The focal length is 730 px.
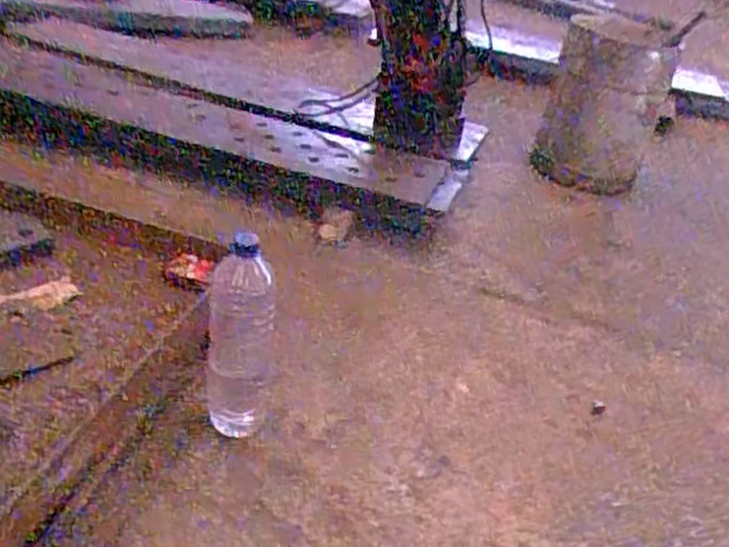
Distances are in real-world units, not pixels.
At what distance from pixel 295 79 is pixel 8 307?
0.949m

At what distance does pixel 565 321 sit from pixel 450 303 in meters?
0.228

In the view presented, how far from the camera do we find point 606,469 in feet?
3.597

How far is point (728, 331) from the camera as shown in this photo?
1.536 m

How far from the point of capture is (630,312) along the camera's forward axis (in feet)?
4.945

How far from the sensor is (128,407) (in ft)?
3.227

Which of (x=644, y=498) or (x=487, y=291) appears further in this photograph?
(x=487, y=291)

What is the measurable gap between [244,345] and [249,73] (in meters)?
0.968

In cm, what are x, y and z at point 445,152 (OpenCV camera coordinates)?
(17.9, -26.7, 161.2)

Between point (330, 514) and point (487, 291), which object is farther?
point (487, 291)

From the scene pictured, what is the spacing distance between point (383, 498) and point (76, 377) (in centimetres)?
44.4

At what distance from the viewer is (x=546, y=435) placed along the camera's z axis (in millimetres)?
1145

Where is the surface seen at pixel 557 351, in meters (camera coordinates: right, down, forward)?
(0.354, 0.143, 1.335)

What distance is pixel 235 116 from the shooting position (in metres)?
1.564

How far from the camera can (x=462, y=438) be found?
1110 mm

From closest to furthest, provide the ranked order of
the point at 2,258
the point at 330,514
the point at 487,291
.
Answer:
the point at 330,514
the point at 2,258
the point at 487,291

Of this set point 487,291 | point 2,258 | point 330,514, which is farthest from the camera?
point 487,291

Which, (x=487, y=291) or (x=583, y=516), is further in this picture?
(x=487, y=291)

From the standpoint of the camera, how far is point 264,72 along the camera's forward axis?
5.713 ft

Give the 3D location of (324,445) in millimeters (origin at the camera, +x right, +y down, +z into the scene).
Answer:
(-59, 251, 1067)

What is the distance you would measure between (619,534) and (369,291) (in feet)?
2.182

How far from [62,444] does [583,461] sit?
2.427 feet

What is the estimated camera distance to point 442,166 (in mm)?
1652
